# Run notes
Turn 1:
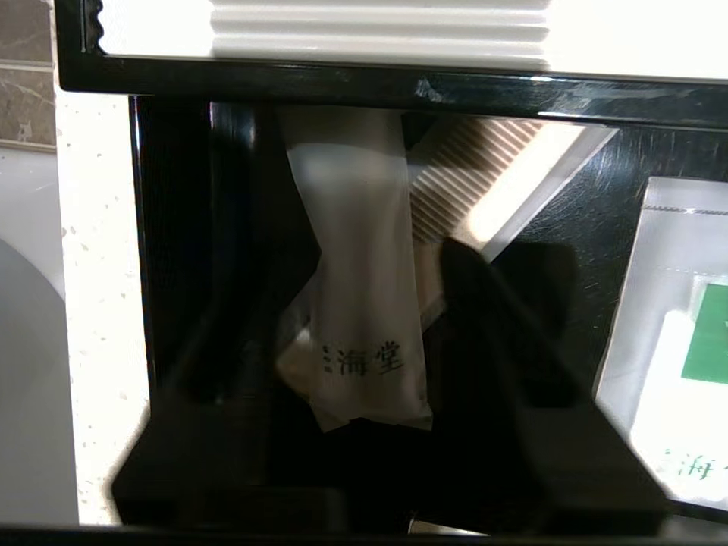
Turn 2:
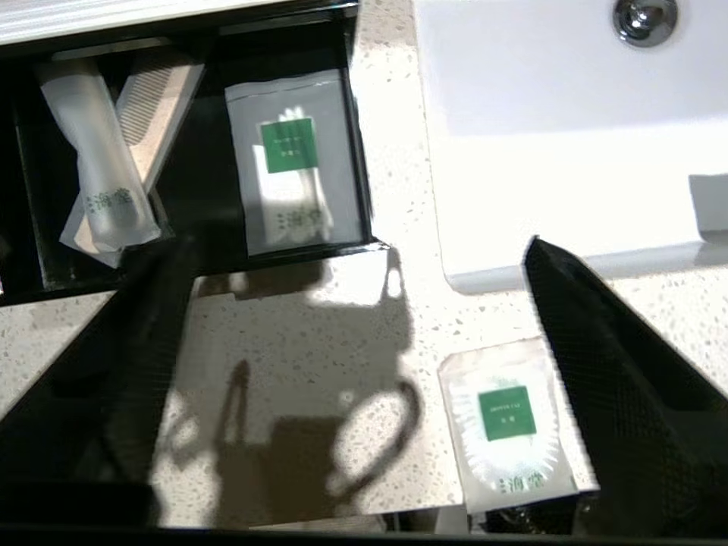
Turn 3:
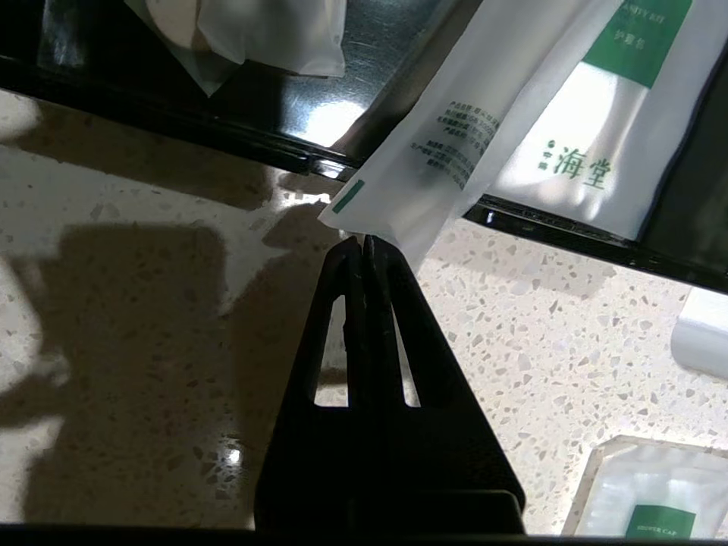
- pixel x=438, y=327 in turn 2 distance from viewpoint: 309 millimeters
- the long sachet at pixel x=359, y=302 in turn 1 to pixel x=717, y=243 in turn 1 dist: 96 millimeters
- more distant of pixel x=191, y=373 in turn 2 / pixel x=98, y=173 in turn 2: Pixel x=191, y=373 in turn 2
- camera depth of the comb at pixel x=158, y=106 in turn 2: 278 millimeters
